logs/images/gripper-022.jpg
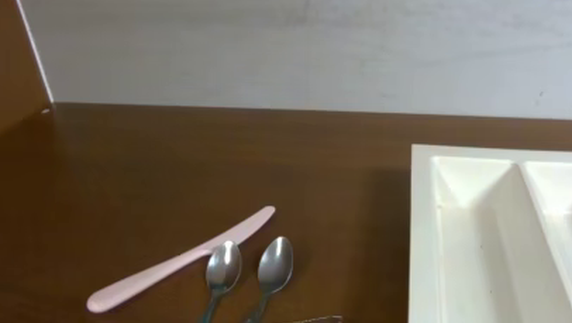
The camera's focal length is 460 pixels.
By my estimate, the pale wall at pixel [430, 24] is 0.545 metres from the camera.
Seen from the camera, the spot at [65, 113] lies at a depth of 0.693 metres.
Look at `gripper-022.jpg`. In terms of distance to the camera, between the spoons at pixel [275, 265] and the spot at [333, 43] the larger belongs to the spot at [333, 43].
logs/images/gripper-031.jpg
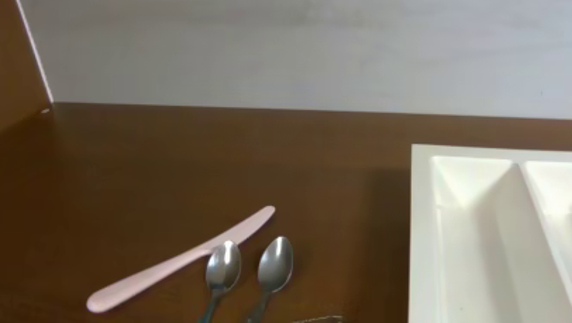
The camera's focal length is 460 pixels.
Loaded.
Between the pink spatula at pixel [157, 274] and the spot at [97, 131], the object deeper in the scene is the spot at [97, 131].
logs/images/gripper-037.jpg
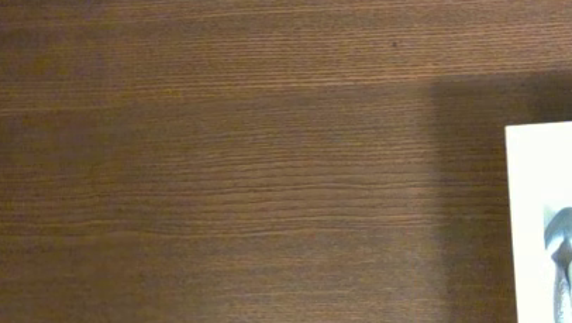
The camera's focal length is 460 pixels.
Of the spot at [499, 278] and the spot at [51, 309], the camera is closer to the spot at [499, 278].
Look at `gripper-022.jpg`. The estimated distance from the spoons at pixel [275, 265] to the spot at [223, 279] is 0.042 metres.
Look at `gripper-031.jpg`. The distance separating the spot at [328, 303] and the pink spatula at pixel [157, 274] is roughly 0.141 metres.
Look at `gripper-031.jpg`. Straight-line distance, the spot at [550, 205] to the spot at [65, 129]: 0.598 metres.
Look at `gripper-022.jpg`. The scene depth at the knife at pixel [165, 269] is 0.370 metres.
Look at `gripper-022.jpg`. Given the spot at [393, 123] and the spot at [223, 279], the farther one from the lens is the spot at [393, 123].
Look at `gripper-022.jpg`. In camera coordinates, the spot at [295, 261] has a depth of 0.369 metres.
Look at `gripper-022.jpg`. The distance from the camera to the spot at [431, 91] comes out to 0.580 metres.
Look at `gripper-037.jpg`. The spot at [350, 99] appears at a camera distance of 0.338 metres.
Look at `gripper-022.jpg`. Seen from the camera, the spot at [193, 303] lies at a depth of 0.337 metres.
